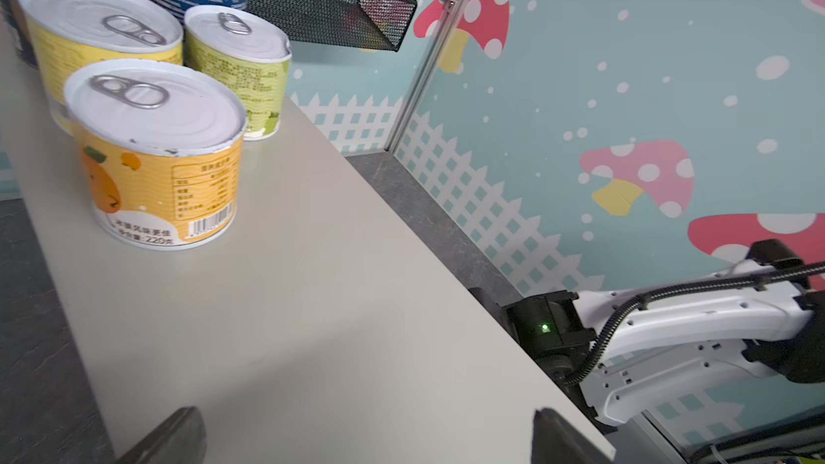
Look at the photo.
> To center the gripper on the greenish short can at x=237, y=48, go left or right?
left
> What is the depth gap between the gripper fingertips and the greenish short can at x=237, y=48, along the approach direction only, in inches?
7.8 in
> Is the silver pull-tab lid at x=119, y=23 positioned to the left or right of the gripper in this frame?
left
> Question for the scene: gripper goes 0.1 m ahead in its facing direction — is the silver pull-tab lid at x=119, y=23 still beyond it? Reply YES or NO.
YES
